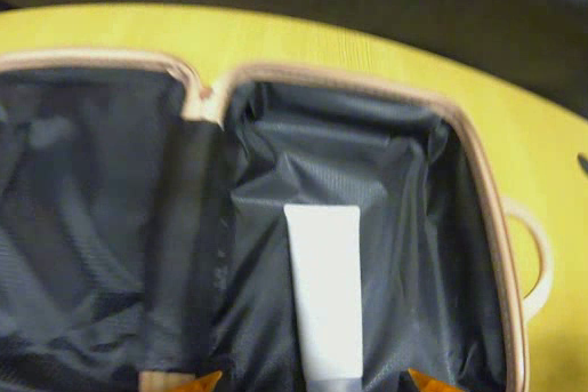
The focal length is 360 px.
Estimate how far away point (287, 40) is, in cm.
35.0
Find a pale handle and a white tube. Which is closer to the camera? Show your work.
Pale handle: at (536, 260), depth ≈ 35.4 cm
White tube: at (325, 300), depth ≈ 24.9 cm
Compare the depths: 24.9 < 35.4
Answer: white tube
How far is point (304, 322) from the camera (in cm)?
23.6
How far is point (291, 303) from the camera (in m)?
0.25
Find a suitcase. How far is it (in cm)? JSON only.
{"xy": [54, 248], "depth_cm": 16.8}
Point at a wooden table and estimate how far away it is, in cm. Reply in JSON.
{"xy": [579, 317], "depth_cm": 35.2}
